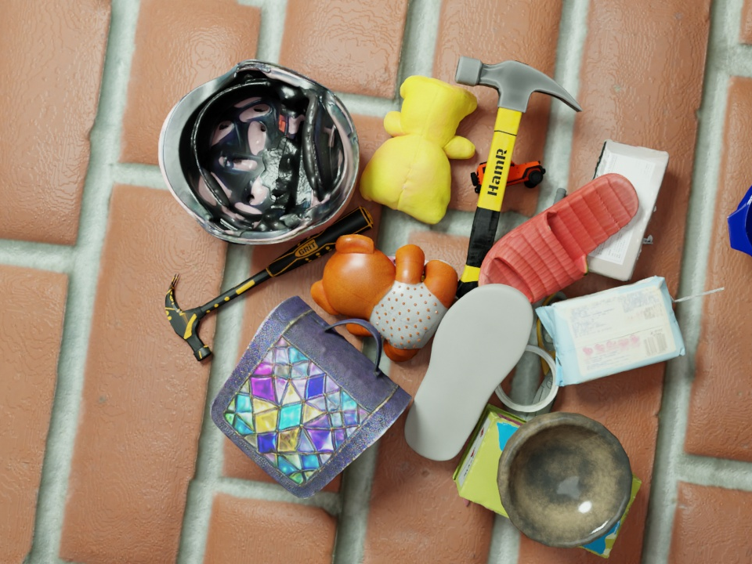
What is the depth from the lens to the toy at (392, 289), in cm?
96.4
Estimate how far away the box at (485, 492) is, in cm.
96.5
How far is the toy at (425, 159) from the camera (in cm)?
98.0
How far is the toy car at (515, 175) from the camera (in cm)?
99.3
